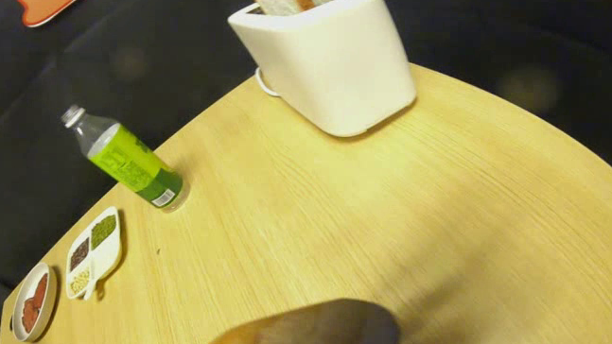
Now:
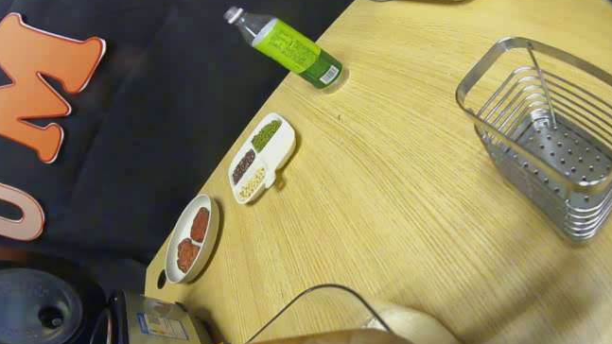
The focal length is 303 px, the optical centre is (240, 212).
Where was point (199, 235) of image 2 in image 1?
[39, 302]
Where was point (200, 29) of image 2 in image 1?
[70, 90]
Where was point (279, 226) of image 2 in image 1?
[93, 335]
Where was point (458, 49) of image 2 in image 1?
[292, 225]
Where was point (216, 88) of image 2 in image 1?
[73, 154]
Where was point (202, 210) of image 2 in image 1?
[44, 278]
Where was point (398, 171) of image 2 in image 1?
[178, 343]
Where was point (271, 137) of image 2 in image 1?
[105, 237]
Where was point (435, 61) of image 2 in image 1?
[261, 232]
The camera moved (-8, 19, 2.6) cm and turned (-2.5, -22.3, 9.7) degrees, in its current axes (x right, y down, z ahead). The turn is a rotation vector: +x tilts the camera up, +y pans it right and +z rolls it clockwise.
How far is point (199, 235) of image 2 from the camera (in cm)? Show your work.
Match in image 1: (39, 302)
Lens distortion: too large to triangulate
Estimated depth ~ 60.1 cm
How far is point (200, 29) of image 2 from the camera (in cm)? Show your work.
Match in image 1: (70, 90)
Lens distortion: too large to triangulate
Estimated depth ~ 51.5 cm
